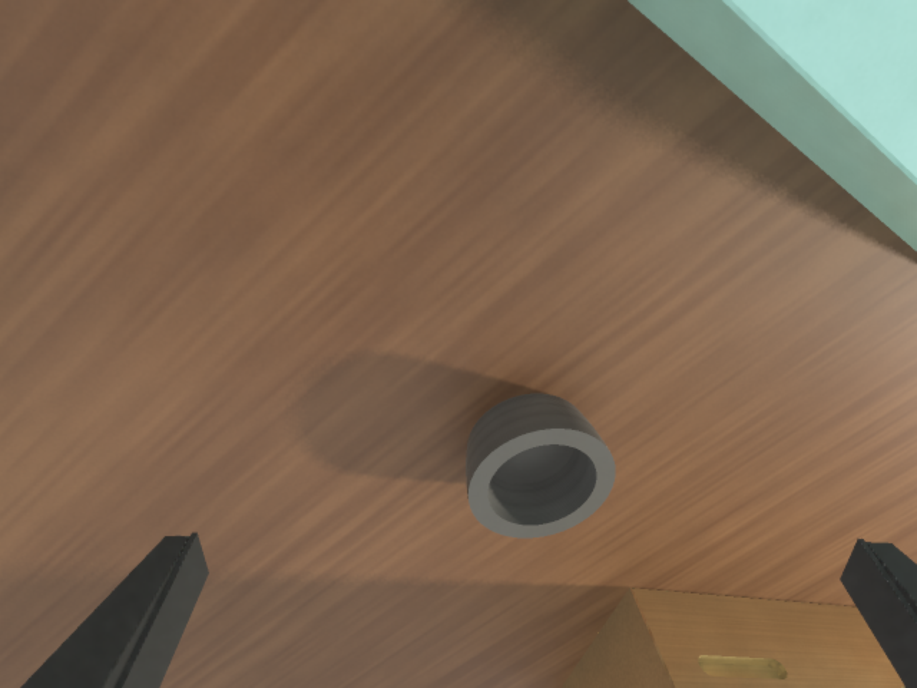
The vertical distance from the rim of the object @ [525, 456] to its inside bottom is 12 mm.
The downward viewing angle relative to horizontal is 56°.
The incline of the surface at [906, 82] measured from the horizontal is 0°.
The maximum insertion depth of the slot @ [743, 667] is 4 mm.
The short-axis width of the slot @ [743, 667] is 6 mm.
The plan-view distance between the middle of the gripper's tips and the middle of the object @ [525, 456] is 23 mm.
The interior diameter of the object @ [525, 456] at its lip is 26 mm.
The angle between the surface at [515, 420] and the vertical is 7°.
